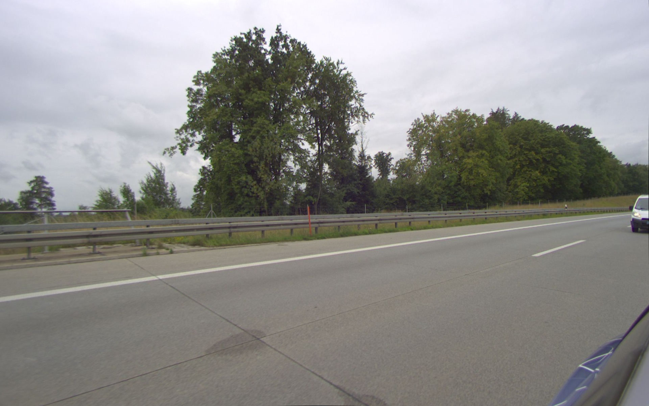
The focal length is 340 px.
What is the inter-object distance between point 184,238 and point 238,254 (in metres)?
4.47

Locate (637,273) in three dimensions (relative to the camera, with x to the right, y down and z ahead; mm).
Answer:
(6561, 1472, 6940)

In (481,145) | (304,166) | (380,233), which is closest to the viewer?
(380,233)

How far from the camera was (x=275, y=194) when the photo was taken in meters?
35.9

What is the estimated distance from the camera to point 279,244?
11.4 metres

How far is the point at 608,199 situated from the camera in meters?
78.5

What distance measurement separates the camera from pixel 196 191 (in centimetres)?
3839

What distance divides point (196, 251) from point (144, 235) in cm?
153

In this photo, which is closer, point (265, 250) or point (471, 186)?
point (265, 250)

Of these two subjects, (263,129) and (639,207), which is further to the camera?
(263,129)

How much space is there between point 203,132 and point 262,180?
1297 cm

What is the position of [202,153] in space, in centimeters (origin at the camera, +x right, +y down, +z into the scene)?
(-1295, -485, 3693)

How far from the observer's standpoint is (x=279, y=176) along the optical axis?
32621 millimetres

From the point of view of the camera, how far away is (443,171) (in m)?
56.4

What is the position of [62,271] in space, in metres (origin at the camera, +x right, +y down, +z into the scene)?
(-5.35, 1.44, 6.96)

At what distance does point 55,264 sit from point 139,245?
2.64 m

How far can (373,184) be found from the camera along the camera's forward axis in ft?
174

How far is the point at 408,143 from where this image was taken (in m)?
67.1

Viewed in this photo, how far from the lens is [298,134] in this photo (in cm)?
3502

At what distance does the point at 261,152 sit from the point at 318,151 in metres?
9.58

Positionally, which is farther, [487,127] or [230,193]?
[487,127]

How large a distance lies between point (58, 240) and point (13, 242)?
2.74ft

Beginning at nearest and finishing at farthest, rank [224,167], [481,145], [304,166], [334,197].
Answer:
[224,167] → [304,166] → [334,197] → [481,145]
